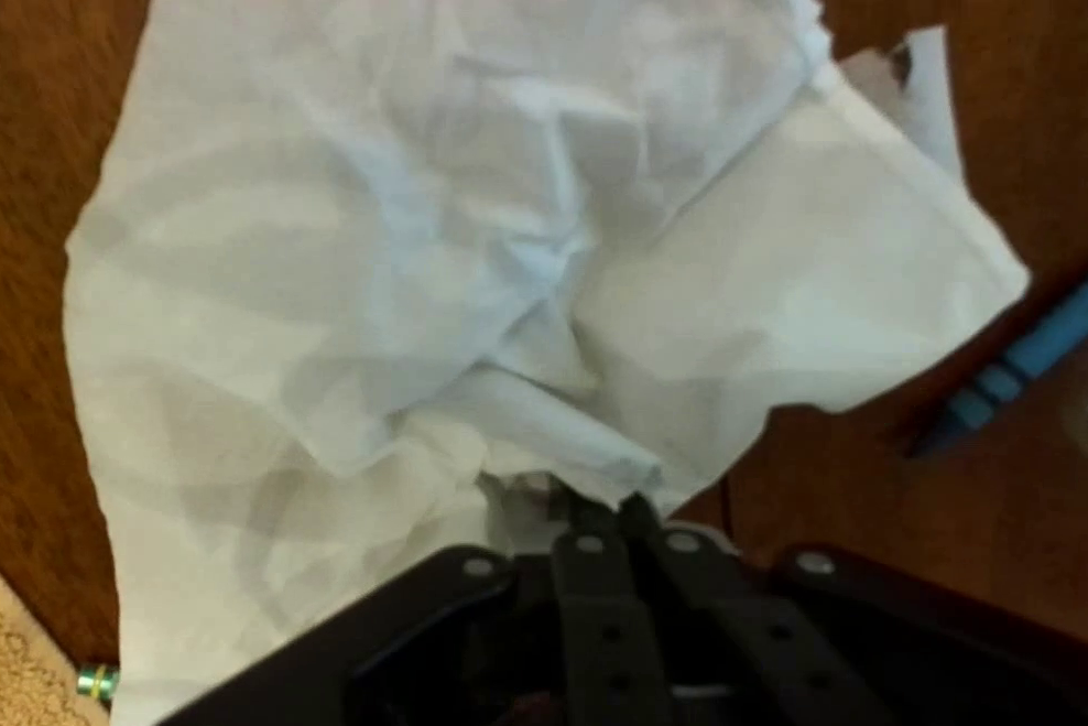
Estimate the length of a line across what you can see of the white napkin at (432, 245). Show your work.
True size ≈ 13.8 cm
Edge pixels: (76, 396), (838, 73)
Size in pixels = √((838 − 76)² + (396 − 73)²) = 828 px
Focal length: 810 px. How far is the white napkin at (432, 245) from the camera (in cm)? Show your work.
Depth = focal length × true size ÷ size in pixels = 810 × 13.8 ÷ 828 = 13.5 cm
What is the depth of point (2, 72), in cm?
12.6
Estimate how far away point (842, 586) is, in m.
0.114
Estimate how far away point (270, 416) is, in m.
0.141
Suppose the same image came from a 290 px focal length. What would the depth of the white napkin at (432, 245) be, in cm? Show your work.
Depth = focal length × true size ÷ size in pixels = 290 × 13.8 ÷ 828 = 4.8 cm
